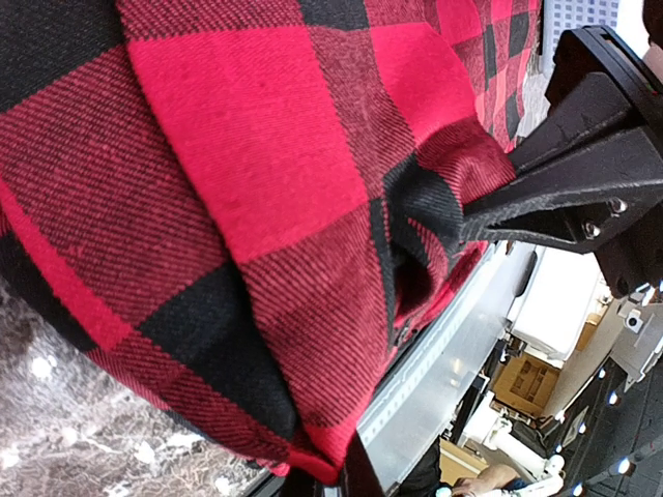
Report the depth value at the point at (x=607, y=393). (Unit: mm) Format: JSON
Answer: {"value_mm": 3055}
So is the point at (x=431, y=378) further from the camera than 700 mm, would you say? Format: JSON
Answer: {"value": false}
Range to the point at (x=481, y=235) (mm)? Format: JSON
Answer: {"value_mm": 114}
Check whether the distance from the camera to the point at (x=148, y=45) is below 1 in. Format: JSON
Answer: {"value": false}
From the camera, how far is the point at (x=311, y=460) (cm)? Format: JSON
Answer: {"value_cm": 6.9}
